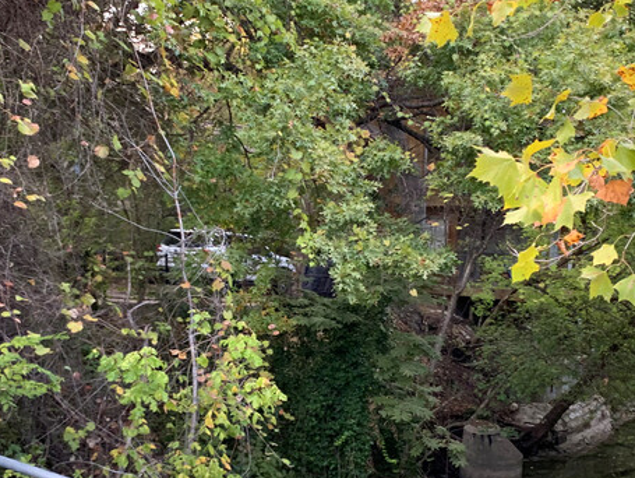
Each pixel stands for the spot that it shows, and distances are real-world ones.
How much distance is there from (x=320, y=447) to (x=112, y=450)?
4920mm

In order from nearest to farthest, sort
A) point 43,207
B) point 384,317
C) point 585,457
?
1. point 43,207
2. point 384,317
3. point 585,457

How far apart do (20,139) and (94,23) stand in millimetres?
967

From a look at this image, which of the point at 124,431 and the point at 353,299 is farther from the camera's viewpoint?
the point at 353,299

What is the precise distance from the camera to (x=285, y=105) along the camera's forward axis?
252 inches

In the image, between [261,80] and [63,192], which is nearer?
[63,192]

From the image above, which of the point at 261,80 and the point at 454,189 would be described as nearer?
the point at 261,80

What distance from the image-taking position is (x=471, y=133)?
929 centimetres

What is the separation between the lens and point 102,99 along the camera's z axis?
5.16 meters

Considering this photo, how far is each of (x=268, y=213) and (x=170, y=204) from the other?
184 centimetres

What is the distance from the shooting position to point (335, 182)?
679 cm

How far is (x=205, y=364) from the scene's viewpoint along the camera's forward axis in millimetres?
4789

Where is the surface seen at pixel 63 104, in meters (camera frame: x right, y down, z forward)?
(-1.81, -0.95, 5.13)

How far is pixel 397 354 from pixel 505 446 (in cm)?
429

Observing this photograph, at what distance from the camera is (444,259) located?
854 cm

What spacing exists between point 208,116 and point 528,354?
6987 mm

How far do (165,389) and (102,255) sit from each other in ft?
7.33

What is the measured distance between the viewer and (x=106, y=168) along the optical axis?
6051 millimetres

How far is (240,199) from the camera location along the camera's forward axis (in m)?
7.17

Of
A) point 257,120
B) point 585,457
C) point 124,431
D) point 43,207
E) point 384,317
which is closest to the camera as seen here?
point 124,431

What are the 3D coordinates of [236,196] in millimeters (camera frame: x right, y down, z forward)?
(-836, -429, 7369)

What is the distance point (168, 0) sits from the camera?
5594 millimetres

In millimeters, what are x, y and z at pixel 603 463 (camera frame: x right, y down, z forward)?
(5822, 4560, 14163)
